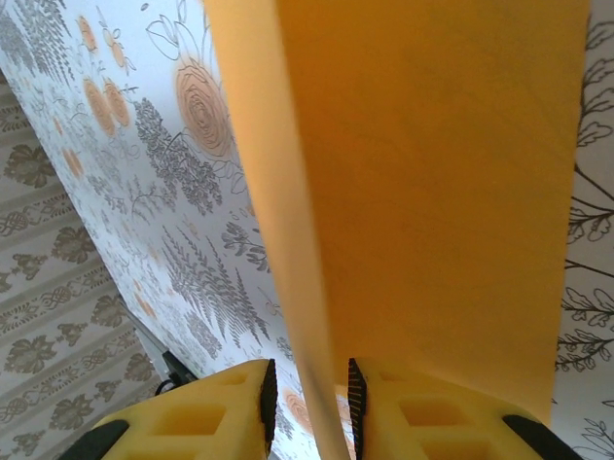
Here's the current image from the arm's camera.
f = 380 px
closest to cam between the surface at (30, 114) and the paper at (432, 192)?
The paper at (432, 192)
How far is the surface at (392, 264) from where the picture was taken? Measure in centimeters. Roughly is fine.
12 cm
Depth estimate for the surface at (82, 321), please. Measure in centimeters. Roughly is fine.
67 cm
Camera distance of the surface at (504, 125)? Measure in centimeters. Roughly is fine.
8 cm
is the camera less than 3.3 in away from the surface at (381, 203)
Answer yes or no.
No
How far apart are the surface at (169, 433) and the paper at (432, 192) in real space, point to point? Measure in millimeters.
77 mm
